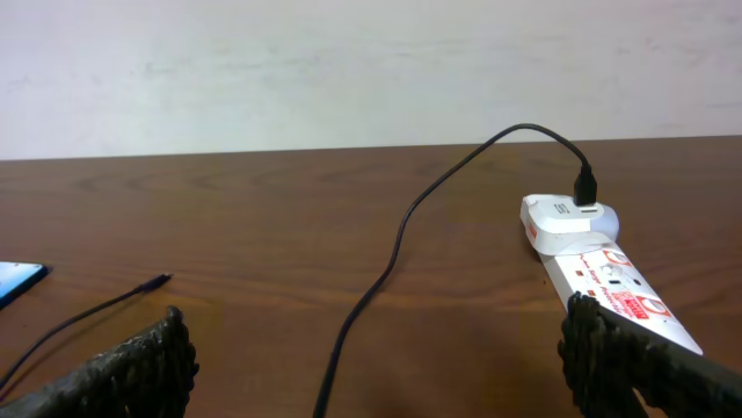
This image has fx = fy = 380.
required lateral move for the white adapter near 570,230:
right
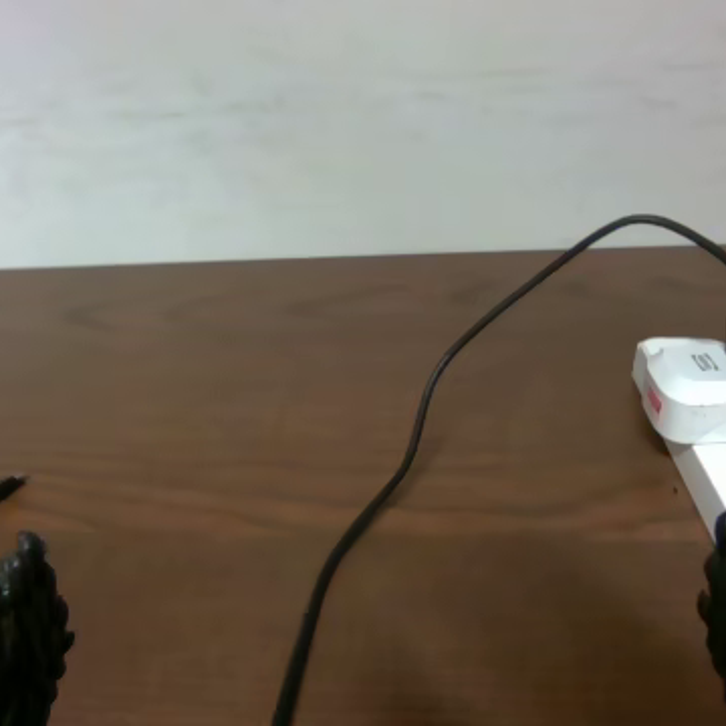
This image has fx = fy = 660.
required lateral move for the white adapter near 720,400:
right
